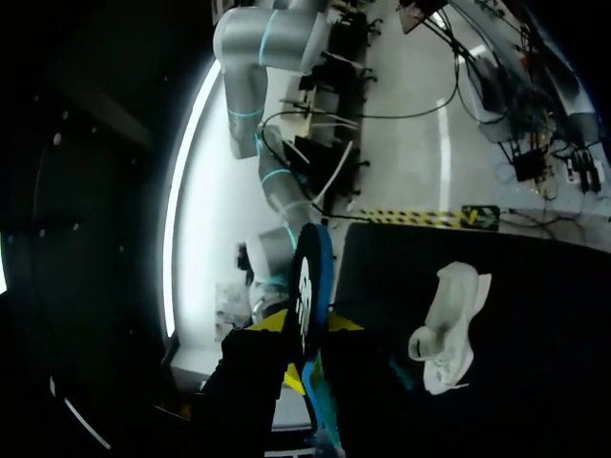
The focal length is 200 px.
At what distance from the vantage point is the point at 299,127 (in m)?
3.117

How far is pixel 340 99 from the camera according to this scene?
121.73 inches

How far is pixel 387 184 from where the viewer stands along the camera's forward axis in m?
1.898

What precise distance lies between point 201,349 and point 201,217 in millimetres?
2552

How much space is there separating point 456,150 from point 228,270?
10.824 feet

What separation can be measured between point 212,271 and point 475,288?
3.359m

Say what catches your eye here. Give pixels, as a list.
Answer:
- insole [310, 277]

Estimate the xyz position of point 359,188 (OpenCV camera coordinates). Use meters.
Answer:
(0.670, -0.577, 2.440)

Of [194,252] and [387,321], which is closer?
[387,321]

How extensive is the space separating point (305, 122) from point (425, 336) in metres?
3.011

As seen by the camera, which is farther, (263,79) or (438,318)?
(263,79)

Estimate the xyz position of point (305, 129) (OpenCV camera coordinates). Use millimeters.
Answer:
(-5, -1495, 2601)

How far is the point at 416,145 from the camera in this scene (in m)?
1.472

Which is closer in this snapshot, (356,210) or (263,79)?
(263,79)

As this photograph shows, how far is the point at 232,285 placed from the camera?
279.1 cm

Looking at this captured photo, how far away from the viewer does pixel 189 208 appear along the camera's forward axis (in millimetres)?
2862

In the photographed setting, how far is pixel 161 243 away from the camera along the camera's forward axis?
246.1 centimetres

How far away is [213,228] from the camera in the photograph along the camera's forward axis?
2.973 meters
